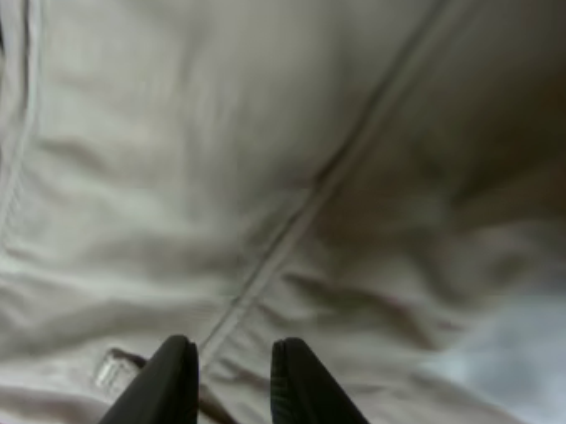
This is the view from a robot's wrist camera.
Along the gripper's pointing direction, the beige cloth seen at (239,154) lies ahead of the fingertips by 48 mm.
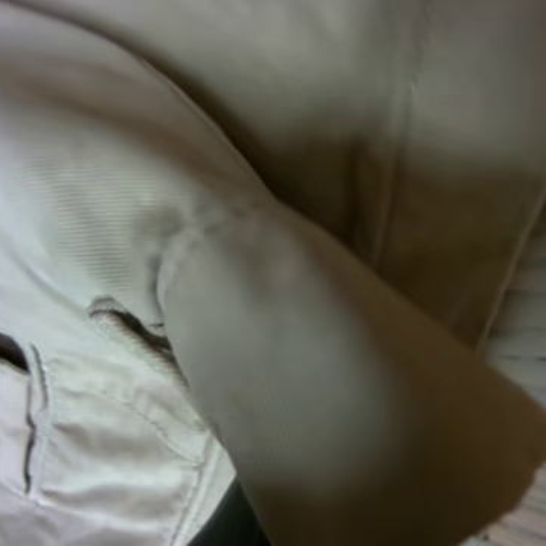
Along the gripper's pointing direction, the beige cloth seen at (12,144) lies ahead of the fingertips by 40 mm.
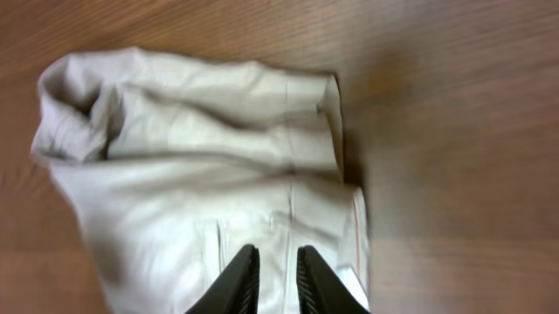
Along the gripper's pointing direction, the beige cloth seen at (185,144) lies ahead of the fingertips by 137 mm.
